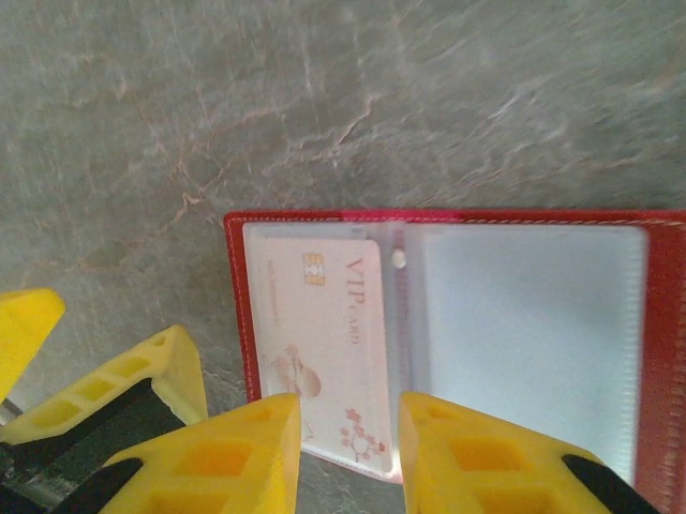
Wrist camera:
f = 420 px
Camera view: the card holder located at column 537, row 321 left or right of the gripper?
Right.
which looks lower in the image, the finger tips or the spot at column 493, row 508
The spot at column 493, row 508.
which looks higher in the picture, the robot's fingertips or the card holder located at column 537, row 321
The card holder located at column 537, row 321.
